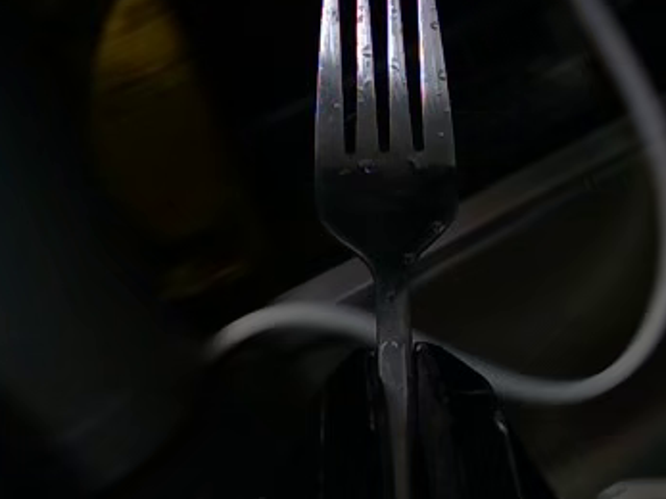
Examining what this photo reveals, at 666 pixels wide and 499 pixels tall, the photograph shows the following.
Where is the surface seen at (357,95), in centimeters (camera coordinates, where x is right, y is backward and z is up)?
(0.4, -13.2, 2.6)

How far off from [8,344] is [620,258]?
342mm

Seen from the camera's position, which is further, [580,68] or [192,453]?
[580,68]

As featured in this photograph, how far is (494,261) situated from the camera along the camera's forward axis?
433mm

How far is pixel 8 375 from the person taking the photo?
0.278 m

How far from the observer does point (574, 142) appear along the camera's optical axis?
1.486ft

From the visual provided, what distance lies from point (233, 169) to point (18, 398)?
0.188m

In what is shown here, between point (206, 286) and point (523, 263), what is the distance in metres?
0.181

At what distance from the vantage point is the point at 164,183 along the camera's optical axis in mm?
420

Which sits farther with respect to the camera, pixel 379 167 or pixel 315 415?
pixel 379 167

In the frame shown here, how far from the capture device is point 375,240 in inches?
4.78

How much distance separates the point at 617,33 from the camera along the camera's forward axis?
0.426 meters

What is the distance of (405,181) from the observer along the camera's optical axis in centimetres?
12.3

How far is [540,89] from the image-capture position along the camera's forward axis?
19.08 inches

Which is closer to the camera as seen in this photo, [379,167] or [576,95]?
[379,167]

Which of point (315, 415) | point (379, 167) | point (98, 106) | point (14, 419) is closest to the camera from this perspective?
point (315, 415)

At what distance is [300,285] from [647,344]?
210mm

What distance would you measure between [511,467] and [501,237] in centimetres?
36.3

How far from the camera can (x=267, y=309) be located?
382 mm

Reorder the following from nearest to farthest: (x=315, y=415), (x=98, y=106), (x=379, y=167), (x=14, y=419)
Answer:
(x=315, y=415) → (x=379, y=167) → (x=14, y=419) → (x=98, y=106)

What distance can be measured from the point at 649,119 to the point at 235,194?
0.239m

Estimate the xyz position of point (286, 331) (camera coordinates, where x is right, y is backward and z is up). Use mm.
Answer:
(-23, -382, -42)

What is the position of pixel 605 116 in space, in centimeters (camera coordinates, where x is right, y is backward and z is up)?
(16.3, -45.8, 7.9)
